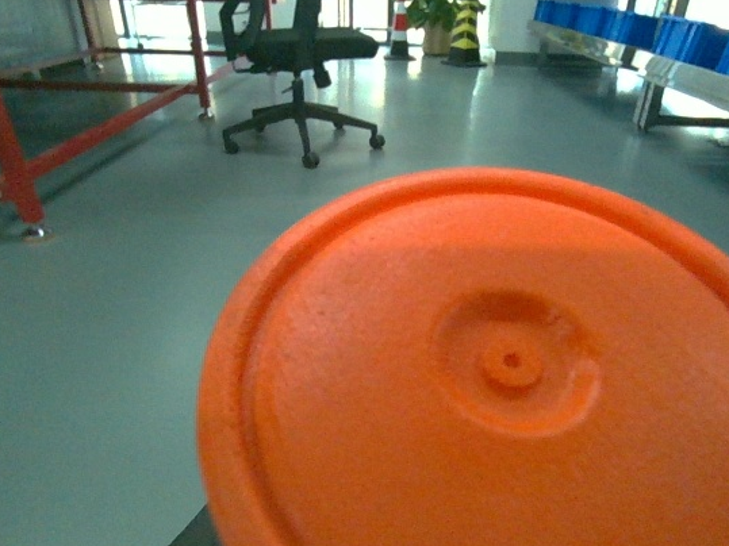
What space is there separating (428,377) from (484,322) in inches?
0.46

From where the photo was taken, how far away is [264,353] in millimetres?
74

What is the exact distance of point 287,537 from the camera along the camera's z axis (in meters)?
0.063

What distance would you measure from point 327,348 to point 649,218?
4.9 centimetres

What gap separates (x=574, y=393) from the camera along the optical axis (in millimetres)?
70

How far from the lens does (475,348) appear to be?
0.238 feet

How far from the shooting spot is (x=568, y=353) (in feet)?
0.237

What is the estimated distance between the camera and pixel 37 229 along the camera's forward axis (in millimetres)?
1526

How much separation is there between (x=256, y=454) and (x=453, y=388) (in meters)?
0.026

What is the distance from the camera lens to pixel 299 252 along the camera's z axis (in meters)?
0.079

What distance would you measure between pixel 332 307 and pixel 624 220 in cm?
4.3

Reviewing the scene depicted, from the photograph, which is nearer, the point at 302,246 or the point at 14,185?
the point at 302,246

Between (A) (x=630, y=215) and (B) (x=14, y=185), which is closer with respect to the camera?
(A) (x=630, y=215)

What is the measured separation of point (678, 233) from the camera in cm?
7.4

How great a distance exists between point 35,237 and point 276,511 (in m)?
1.717

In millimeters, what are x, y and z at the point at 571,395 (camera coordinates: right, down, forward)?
(27, 16, 70)

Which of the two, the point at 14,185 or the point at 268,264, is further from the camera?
the point at 14,185

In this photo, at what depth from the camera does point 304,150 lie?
206.4 centimetres

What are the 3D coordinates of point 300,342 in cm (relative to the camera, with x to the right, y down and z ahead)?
(-0.9, 1.0, 7.4)

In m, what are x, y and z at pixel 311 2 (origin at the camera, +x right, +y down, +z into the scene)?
(-0.175, -0.907, 1.869)
